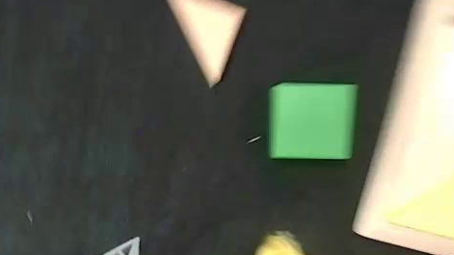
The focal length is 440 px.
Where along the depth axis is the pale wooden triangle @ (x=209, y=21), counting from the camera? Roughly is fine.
21 cm
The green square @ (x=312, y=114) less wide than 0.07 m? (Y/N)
Y
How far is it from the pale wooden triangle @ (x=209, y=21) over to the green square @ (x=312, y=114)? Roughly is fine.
7 cm
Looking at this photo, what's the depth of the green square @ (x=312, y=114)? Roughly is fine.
21 cm
